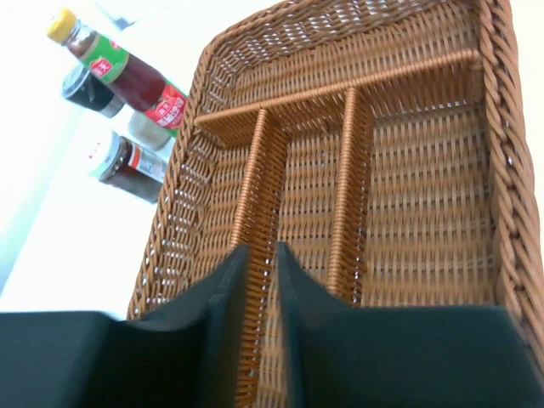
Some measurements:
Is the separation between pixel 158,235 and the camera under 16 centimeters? No.
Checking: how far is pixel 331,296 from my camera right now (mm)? 85 millimeters.
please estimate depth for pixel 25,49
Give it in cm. 63.2 centimeters.
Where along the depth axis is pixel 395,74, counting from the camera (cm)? 23.7 centimeters.
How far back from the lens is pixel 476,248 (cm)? 21.7 centimeters.
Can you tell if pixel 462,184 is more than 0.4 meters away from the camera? No.
